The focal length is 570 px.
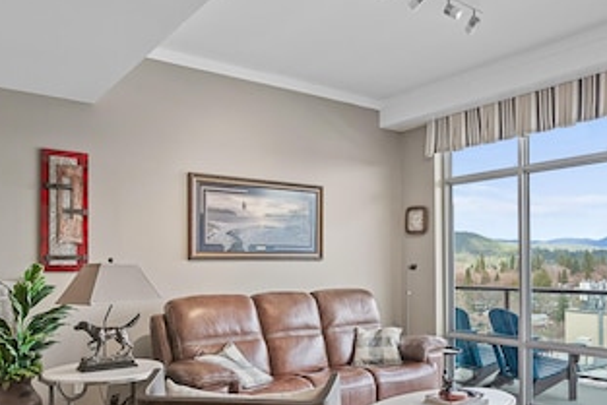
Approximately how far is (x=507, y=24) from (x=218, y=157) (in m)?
2.36

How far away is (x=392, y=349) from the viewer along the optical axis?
14.3 feet

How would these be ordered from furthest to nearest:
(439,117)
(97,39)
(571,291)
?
(439,117) → (571,291) → (97,39)

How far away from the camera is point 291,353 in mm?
4262

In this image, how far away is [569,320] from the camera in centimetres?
437

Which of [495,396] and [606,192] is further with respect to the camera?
[606,192]

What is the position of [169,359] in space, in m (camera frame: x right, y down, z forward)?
(-0.90, 1.08, 3.90)

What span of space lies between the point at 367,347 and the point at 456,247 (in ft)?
5.12

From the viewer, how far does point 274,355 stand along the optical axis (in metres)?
4.22

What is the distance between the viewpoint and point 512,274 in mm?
4843

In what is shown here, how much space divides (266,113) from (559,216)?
8.48 ft

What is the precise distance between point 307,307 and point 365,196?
1.45 meters

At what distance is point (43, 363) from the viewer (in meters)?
3.86

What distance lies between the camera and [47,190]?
13.2 feet

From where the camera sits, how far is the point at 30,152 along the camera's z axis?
403cm

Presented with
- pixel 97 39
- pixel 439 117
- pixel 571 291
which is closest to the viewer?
pixel 97 39

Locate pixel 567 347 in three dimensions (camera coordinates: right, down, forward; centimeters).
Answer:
(212, 117, 432)

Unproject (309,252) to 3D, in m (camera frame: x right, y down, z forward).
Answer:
(0.07, 0.46, 5.05)

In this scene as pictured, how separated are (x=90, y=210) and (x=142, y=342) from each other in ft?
3.30

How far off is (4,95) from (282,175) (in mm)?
2060

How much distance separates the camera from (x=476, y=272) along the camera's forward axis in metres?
5.19

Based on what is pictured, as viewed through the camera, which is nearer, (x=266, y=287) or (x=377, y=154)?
(x=266, y=287)
